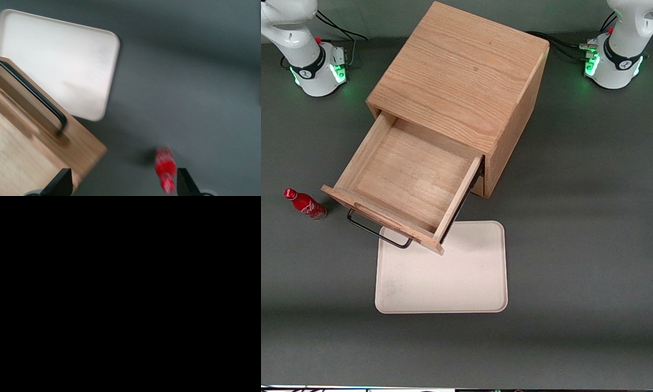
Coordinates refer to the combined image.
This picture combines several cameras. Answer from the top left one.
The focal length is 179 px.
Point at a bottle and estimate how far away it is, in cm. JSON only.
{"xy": [165, 169], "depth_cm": 41.5}
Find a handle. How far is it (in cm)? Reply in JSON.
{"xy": [33, 91], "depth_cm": 28.7}
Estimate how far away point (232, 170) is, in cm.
53.8
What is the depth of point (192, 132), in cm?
53.6
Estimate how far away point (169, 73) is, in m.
0.520
